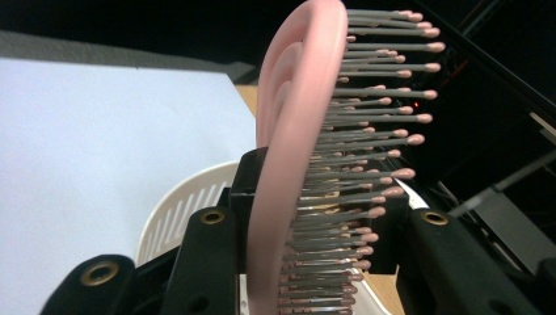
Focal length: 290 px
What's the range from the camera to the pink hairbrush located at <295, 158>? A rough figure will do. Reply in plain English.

It's about 6 cm away.

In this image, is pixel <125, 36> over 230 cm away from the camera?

no

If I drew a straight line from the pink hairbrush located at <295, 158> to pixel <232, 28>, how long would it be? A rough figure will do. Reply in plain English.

Best guess: 135 cm.

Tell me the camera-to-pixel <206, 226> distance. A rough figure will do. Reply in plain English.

Looks like 7 cm.

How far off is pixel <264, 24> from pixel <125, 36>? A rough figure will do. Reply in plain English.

Looks like 59 cm.

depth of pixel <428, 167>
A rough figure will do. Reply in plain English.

The depth is 163 cm.

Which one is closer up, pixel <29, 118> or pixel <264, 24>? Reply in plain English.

Should be pixel <29, 118>.

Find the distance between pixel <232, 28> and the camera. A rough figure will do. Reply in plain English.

Roughly 126 cm from the viewpoint.

